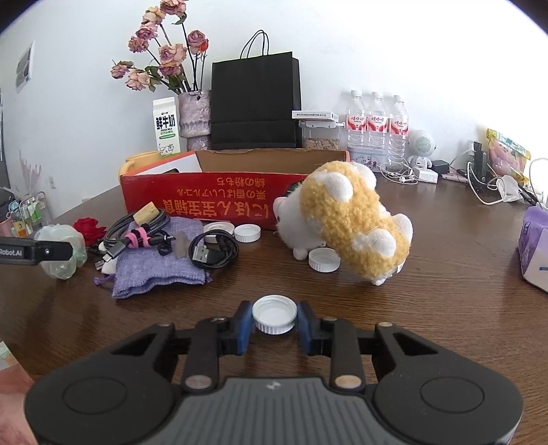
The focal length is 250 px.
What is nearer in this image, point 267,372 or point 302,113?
point 267,372

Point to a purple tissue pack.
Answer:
[534,253]

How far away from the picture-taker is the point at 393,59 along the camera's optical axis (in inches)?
21.17

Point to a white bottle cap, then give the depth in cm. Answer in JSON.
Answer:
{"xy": [274, 313], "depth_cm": 14.6}

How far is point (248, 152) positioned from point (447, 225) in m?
0.389

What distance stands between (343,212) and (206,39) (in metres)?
0.626

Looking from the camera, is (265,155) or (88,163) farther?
(88,163)

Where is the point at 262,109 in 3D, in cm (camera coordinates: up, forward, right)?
(37.7, 62.3, -3.4)

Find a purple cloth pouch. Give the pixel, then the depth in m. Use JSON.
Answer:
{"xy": [154, 270], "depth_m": 0.204}

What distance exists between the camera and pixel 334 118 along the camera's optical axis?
563 millimetres

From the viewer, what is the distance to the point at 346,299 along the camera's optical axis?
0.638 feet

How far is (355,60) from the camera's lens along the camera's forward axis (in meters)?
0.575

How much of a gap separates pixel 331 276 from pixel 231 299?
8.9cm

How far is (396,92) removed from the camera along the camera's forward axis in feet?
1.929

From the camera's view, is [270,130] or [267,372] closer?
[267,372]

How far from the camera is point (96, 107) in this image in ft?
2.788

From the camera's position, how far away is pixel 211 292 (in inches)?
8.15

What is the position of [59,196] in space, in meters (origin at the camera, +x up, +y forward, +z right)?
(0.335, 1.211, -1.428)

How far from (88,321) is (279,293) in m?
0.169

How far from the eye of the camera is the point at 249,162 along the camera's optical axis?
1.633ft
